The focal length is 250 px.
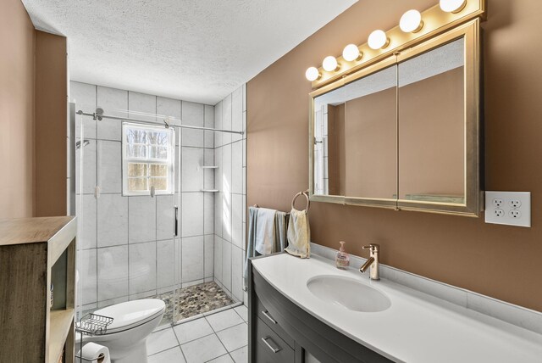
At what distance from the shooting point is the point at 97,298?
219 centimetres

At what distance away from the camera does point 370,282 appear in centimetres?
124

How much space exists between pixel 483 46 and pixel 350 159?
0.72 meters

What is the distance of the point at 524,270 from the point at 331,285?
770mm

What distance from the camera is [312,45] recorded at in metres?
1.74

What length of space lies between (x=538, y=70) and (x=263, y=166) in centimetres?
178

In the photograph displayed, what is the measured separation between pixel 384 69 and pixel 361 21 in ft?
1.25

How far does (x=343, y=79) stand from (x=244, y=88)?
4.73ft

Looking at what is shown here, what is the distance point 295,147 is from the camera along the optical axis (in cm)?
190

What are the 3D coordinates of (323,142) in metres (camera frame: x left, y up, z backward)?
(-0.33, 0.25, -1.61)

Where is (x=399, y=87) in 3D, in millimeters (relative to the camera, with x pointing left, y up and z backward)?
(-601, 438, -1172)

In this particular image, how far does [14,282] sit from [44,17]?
1.88 meters

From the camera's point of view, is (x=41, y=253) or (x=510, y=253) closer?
(x=41, y=253)

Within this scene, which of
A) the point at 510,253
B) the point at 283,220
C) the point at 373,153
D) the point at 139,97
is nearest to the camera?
the point at 510,253

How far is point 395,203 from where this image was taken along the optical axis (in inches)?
45.5

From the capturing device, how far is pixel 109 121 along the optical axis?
2207mm

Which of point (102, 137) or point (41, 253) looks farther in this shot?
point (102, 137)

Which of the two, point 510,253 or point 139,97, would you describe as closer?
point 510,253

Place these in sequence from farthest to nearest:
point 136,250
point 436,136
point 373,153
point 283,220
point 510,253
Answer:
point 136,250, point 283,220, point 373,153, point 436,136, point 510,253

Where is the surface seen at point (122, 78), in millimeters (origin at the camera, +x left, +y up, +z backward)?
(1488, 1030, -2506)

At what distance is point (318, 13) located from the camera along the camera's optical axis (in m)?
1.53

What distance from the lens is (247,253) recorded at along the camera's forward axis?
6.99 feet

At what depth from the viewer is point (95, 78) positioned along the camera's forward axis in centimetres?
250
